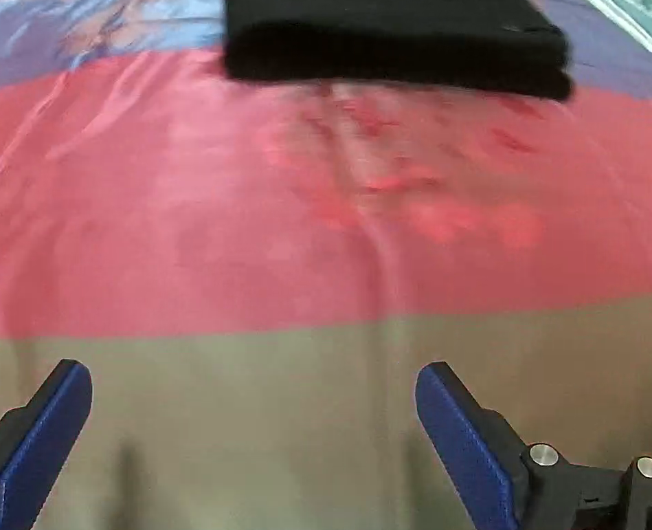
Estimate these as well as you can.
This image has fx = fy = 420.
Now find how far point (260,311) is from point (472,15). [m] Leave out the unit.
0.30

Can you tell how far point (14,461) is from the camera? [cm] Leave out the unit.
6

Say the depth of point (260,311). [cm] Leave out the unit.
17

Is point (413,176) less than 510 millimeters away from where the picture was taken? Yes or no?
Yes

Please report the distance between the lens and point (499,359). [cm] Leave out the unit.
17

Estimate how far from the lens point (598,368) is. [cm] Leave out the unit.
17

